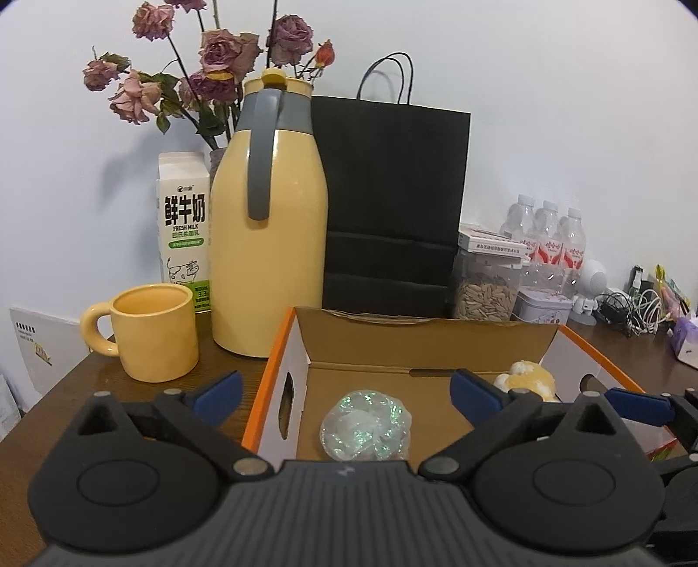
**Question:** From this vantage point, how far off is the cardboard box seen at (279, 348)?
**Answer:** approx. 0.247 m

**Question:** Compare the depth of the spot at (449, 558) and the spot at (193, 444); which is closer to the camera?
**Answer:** the spot at (449, 558)

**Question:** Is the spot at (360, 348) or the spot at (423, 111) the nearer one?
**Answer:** the spot at (360, 348)

